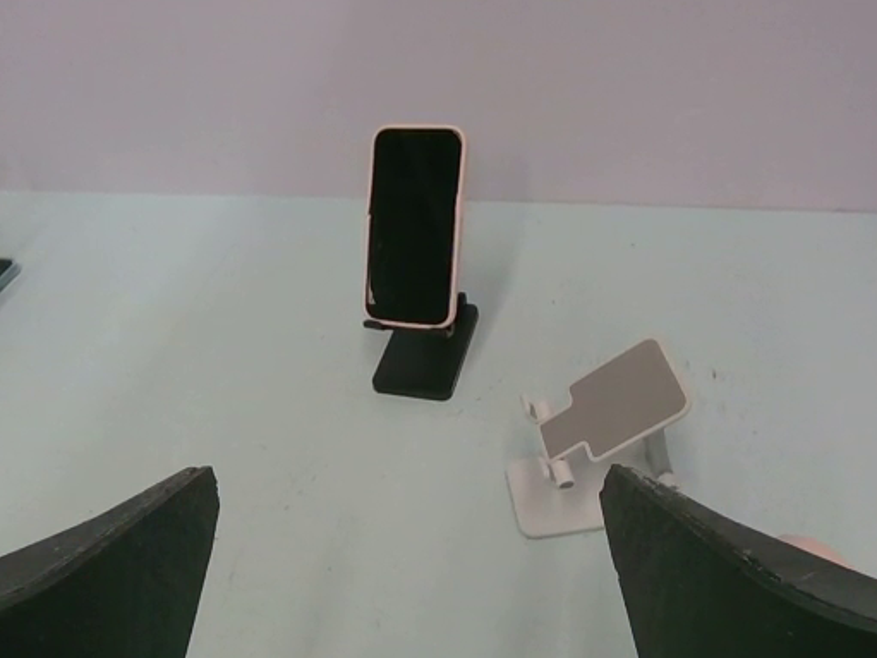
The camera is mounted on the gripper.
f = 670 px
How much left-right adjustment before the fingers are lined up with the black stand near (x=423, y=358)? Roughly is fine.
right by 10 mm
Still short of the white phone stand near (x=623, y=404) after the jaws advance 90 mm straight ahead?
yes
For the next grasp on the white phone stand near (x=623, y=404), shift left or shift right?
right
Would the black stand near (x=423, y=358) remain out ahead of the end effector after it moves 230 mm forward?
yes
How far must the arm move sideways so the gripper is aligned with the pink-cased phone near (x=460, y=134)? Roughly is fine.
right by 36 mm
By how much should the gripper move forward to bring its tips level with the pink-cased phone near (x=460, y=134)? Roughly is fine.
roughly 378 mm
